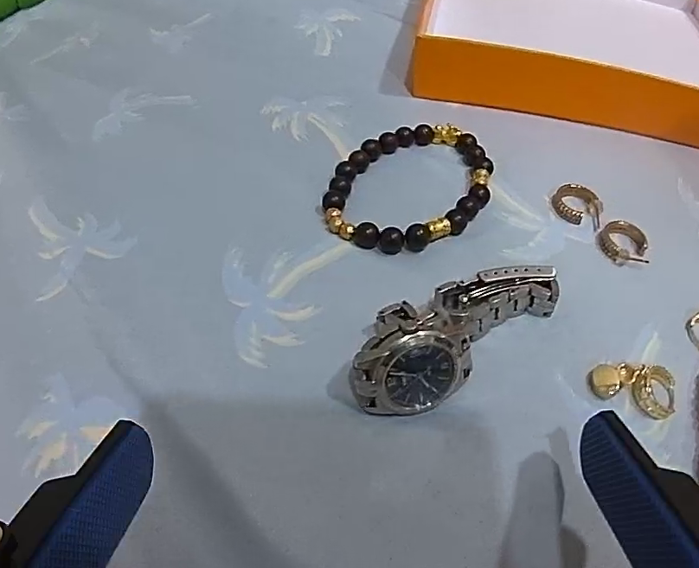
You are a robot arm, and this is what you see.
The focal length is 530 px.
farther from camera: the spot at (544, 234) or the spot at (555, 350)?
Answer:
My answer is the spot at (544, 234).
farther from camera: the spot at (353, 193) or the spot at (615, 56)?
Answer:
My answer is the spot at (615, 56).
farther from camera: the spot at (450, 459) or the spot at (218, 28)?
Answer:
My answer is the spot at (218, 28).
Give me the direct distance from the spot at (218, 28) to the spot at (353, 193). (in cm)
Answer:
Close to 16.8cm.
